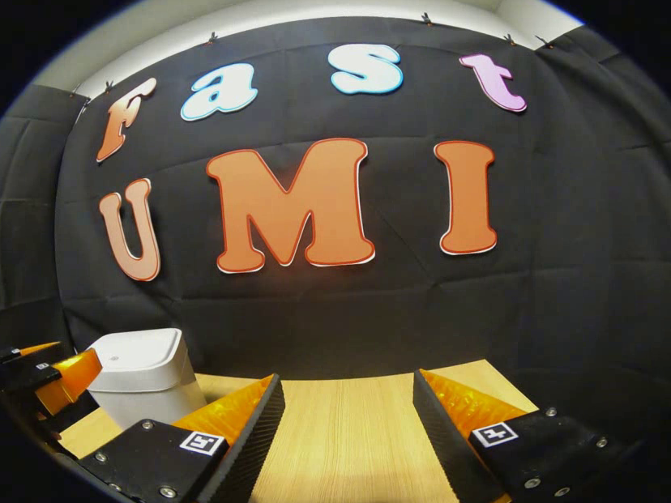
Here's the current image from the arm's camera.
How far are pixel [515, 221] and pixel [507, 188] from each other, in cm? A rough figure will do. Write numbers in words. ten centimetres
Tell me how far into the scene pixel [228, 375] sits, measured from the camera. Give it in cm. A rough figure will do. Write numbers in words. sixty-two centimetres
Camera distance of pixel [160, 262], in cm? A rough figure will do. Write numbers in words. fifty-seven centimetres
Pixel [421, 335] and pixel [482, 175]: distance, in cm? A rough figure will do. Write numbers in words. forty-seven centimetres
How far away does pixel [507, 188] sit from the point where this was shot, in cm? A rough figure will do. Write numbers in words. fifty-three centimetres
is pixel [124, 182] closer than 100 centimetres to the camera yes
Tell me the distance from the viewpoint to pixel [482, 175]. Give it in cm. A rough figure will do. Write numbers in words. fifty-three centimetres
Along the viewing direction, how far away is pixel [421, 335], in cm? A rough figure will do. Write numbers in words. sixty centimetres
